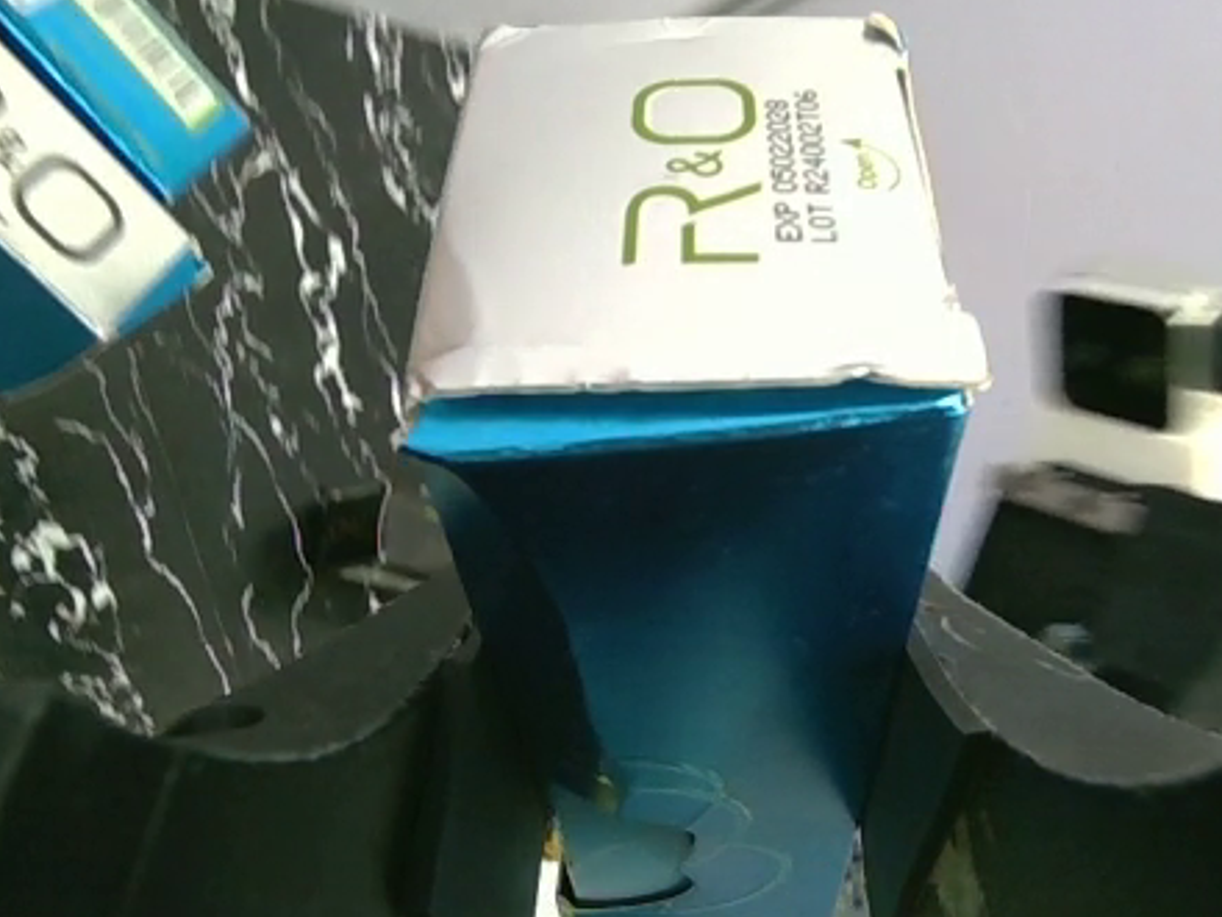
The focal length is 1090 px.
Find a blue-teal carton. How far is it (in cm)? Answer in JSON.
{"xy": [698, 357], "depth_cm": 7.5}
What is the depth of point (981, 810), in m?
0.067
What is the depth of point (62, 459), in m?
0.447
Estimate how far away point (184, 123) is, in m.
0.305
